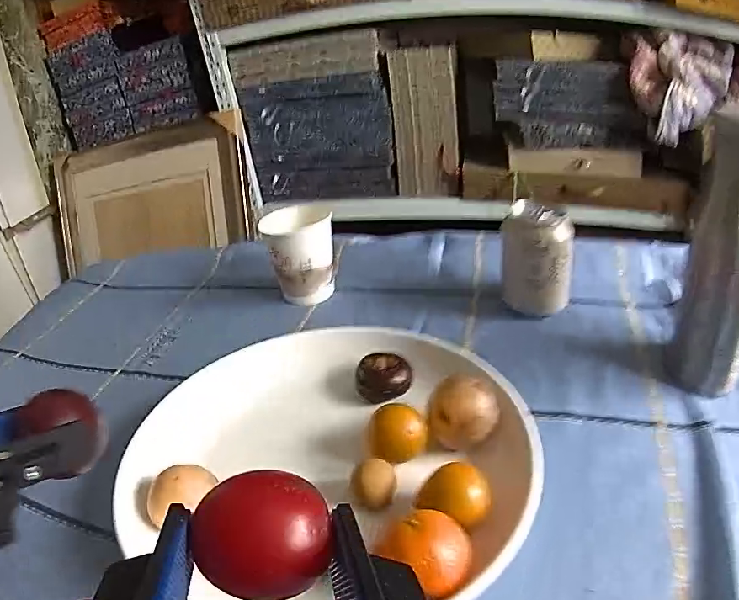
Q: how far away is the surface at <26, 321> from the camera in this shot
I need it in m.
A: 0.558 m
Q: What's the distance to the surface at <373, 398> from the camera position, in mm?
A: 362 mm
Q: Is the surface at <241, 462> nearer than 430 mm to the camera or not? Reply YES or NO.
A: YES
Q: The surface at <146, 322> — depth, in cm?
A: 52.6 cm
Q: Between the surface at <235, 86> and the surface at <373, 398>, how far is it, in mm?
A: 1193 mm
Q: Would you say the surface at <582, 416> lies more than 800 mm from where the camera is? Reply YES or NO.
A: NO
